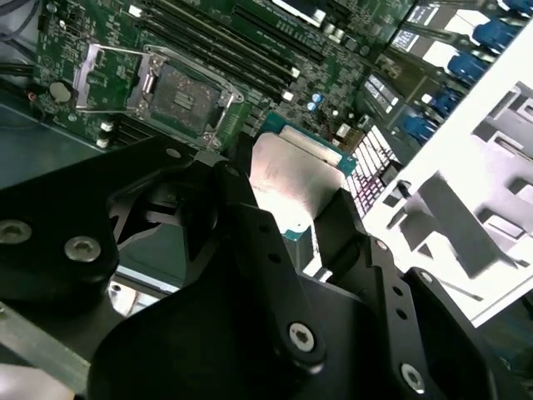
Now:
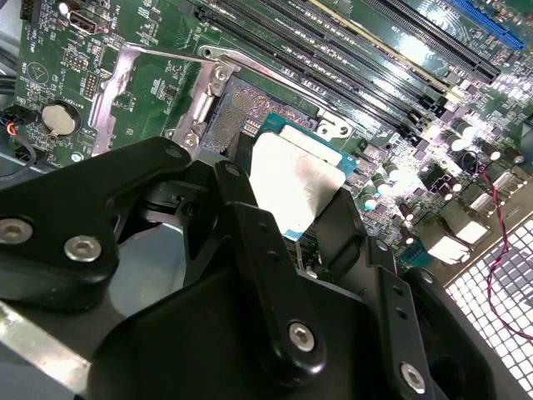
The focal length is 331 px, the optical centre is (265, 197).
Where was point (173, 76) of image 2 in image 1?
[129, 63]
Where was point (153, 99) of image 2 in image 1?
[118, 79]
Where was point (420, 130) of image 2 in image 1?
[283, 96]
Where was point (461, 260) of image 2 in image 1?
hidden
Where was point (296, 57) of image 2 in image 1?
[202, 51]
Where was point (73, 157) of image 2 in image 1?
[69, 117]
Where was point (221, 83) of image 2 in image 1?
[157, 68]
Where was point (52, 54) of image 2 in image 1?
[55, 50]
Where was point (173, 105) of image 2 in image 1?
[130, 82]
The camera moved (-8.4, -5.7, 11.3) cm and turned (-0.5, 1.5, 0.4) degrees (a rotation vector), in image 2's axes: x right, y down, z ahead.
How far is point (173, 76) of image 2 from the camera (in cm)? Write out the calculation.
In image 1: (129, 63)
Lens distortion: small
With the camera's turn undone = (129, 63) rotated by (0.5, -1.5, -0.4) degrees = (117, 59)
Shift in x = 117 - 173 = -56 px
Pixels from centre = 117 - 265 = -148 px
Depth = (focal length * move right - pixels from centre * move ahead) / shift = (331 * (-8.4) - (-148) * 11.3) / (-56) = (-2780.4 - (-1672.4)) / (-56) = -1108 / (-56) = 19.8 cm
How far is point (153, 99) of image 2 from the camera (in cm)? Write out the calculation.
In image 1: (118, 79)
Lens distortion: small
With the camera's turn undone = (118, 79) rotated by (0.5, -1.5, -0.4) degrees = (106, 75)
Shift in x = 106 - 153 = -47 px
Pixels from centre = 106 - 265 = -159 px
Depth = (focal length * move right - pixels from centre * move ahead) / shift = (331 * (-8.4) - (-159) * 11.3) / (-47) = (-2780.4 - (-1796.7)) / (-47) = -983.7 / (-47) = 20.9 cm
